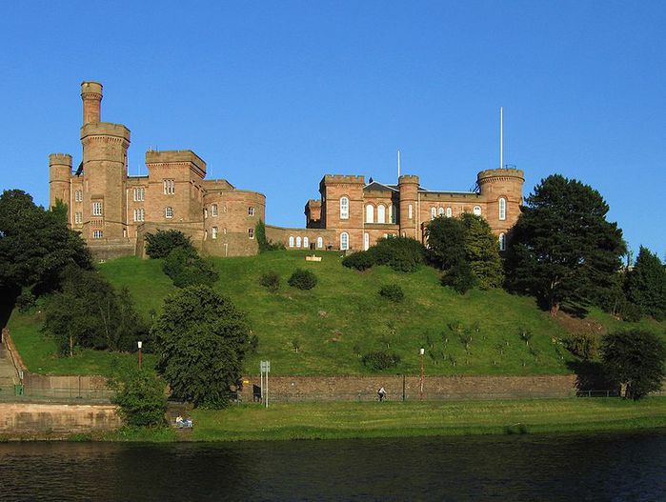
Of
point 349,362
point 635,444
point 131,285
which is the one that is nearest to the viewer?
point 635,444

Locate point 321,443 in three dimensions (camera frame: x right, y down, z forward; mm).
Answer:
(-611, 10293, 41500)

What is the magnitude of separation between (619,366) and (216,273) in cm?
3935

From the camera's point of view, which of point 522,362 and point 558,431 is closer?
point 558,431

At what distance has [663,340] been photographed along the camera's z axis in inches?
2741

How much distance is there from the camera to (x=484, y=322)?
6981 cm

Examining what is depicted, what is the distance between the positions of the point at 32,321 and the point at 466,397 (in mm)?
34524

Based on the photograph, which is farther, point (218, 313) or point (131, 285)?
point (131, 285)

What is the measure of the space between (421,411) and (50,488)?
22.7 metres

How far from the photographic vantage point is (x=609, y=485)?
33.2 m

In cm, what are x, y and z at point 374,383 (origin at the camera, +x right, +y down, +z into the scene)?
(283, 893, 5234)

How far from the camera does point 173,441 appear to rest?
41.8 metres

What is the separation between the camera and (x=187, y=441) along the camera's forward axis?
4194cm

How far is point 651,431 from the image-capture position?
150ft

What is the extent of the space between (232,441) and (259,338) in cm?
2085

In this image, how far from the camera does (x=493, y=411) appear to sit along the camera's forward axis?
158 feet

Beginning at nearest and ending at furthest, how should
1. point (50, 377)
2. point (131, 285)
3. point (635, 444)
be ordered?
point (635, 444)
point (50, 377)
point (131, 285)

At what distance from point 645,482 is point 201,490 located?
19.1 meters

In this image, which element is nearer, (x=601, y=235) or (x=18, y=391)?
(x=18, y=391)

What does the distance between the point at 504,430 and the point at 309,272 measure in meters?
35.5

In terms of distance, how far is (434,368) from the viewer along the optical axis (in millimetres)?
57969

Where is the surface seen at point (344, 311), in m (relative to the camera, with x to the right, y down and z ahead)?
(1.04, 5.45, 70.44)

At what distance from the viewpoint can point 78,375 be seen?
49.9 m
